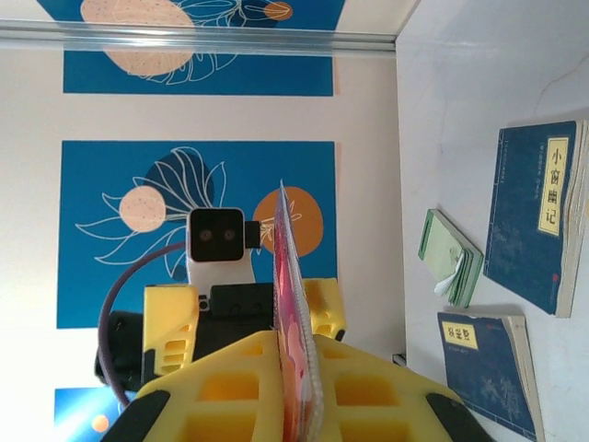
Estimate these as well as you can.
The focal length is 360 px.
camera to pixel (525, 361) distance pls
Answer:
Approximately 392 mm.
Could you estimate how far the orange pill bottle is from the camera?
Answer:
This image doesn't seem to have an orange pill bottle in it.
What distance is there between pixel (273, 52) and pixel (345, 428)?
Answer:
The distance is about 886 mm.
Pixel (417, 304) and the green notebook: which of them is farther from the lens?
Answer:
pixel (417, 304)
